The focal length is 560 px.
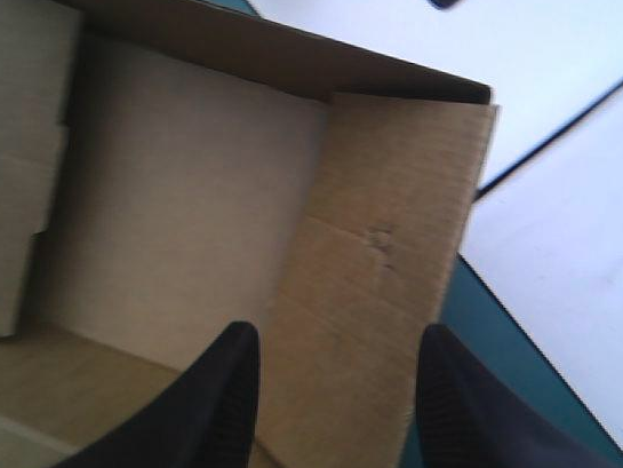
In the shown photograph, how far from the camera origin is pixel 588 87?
0.343 m

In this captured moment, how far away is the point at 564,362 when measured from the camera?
0.333m

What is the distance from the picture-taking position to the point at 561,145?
1.123ft

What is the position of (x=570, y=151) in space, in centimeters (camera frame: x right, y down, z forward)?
(15.9, -5.0, 34.1)

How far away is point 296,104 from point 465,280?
151mm

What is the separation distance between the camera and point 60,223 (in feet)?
1.194

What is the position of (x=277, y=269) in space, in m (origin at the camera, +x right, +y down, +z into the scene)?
(-0.021, 0.022, 0.346)

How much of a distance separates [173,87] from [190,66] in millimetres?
17

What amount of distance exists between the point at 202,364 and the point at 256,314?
0.812 ft

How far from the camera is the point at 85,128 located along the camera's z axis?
0.367 metres

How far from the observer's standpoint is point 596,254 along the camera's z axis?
33.5cm

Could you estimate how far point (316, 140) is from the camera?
13.71 inches

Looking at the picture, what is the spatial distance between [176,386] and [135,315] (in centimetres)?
27.7

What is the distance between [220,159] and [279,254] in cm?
7.1

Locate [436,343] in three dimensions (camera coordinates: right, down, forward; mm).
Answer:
(24, 21, 107)

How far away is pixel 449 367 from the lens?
3.85 inches

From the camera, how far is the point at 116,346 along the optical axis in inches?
13.93

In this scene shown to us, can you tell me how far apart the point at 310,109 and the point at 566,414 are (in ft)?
0.776
